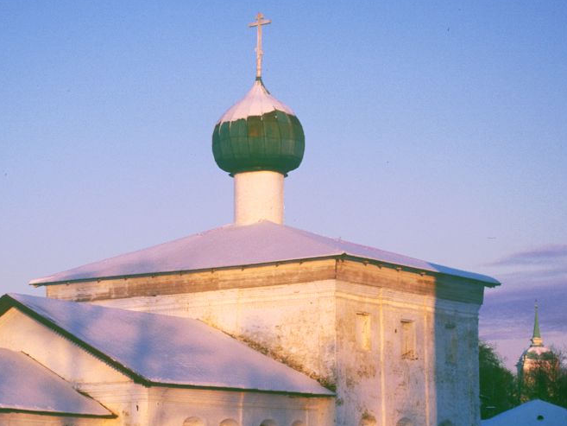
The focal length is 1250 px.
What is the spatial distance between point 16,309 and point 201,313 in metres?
5.04

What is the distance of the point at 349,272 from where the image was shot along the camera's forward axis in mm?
26081

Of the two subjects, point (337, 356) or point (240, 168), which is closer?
point (337, 356)

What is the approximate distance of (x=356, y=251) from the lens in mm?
26981

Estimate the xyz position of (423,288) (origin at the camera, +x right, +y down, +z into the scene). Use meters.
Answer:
(3.14, 1.69, 28.20)

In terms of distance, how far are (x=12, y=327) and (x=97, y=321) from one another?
1642 mm

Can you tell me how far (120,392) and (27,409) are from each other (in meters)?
1.92

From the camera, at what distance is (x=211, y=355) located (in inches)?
956

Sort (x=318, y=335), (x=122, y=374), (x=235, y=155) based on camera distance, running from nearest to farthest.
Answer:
1. (x=122, y=374)
2. (x=318, y=335)
3. (x=235, y=155)

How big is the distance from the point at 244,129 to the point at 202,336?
6.43m

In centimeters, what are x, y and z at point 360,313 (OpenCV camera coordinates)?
(162, 211, 2643)

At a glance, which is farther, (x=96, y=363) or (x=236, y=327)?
(x=236, y=327)

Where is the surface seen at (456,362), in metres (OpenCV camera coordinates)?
(4.03, 3.47, 29.20)

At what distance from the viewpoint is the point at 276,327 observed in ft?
86.2

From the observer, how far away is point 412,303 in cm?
2789

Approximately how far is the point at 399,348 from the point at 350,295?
6.86 ft

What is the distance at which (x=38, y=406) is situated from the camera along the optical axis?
2067 centimetres

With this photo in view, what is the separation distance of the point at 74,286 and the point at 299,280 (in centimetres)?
593

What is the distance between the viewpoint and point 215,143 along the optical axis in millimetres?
30569

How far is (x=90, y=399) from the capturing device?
22.0 meters

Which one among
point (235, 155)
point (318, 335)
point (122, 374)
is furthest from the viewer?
point (235, 155)

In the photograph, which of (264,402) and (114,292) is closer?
(264,402)

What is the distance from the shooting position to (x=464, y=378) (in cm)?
2931
